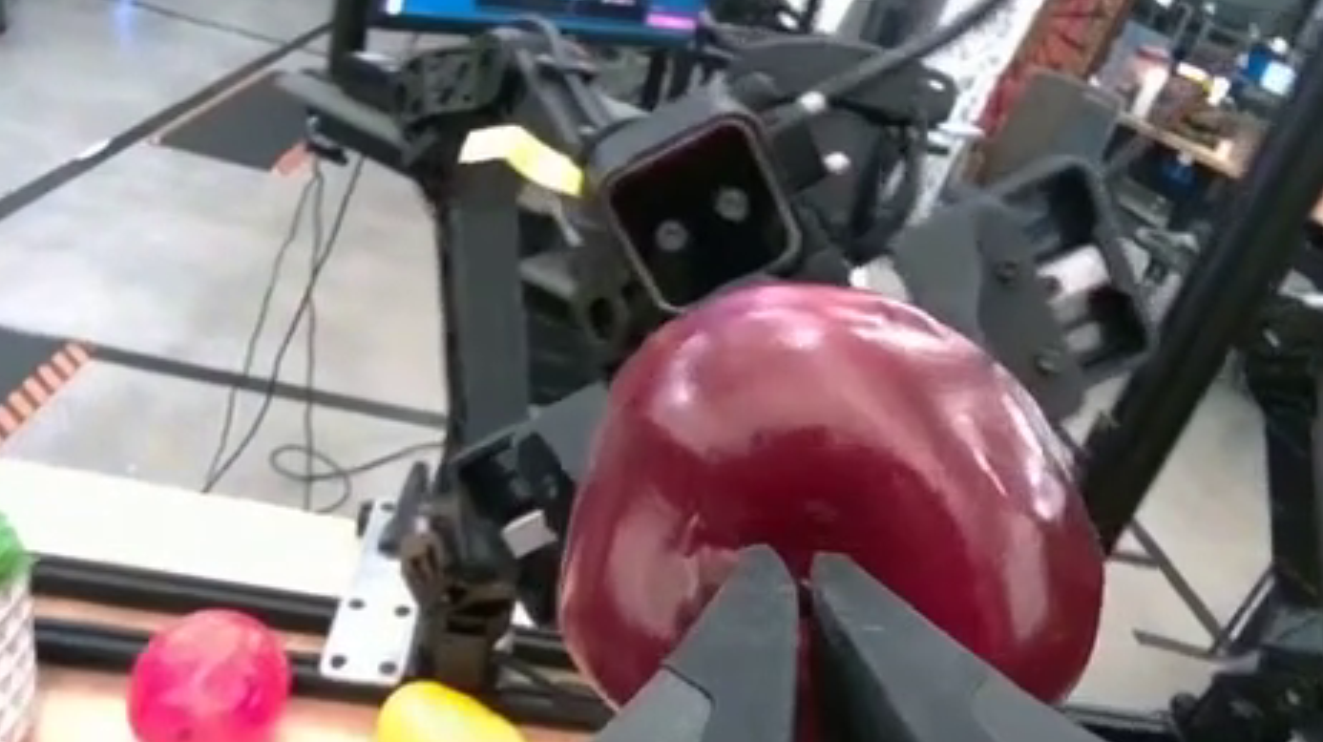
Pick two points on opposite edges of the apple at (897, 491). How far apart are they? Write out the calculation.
Real size ≈ 7.0 cm
Edge pixels: (576, 493), (1077, 490)
Size in pixels = √((1077 - 576)² + (493 - 490)²) = 501 px
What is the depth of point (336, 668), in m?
0.57
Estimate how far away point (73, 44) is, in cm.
401.8
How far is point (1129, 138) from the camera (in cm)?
496.8
